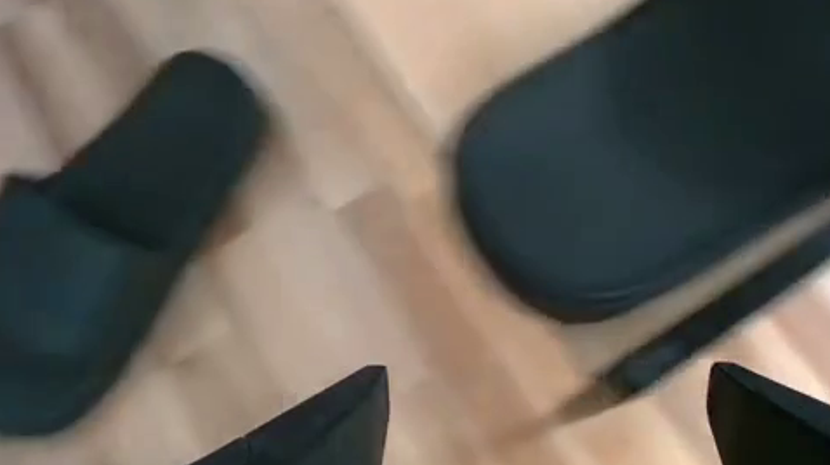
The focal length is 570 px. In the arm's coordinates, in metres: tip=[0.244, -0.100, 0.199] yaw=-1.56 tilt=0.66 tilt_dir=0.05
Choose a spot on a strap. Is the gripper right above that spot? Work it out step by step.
Strap: pixel (52, 275)
Where the gripper would land: (532, 439)
Gap right in the image ≈ -0.237 m
Gap up in the image ≈ 0.074 m
Image right, in the arm's axes = (cos(yaw), sin(yaw)) = (cos(-1.56), sin(-1.56)) = (0.011, -1.000)
Image up, in the arm's axes = (-sin(yaw), cos(yaw)) = (1.000, 0.011)
Move = gap right × image right + gap up × image up = -0.237 × (0.011, -1.000) + 0.074 × (1.000, 0.011) = (0.071, 0.238) m
Target = tip + move = (0.244, -0.100) + (0.071, 0.238) = (0.315, 0.138) m
Distance to move = √(0.071² + 0.238²) = 0.248 m
Lined up (within 0.02 m)? 0.248 ≥ 0.02, so no
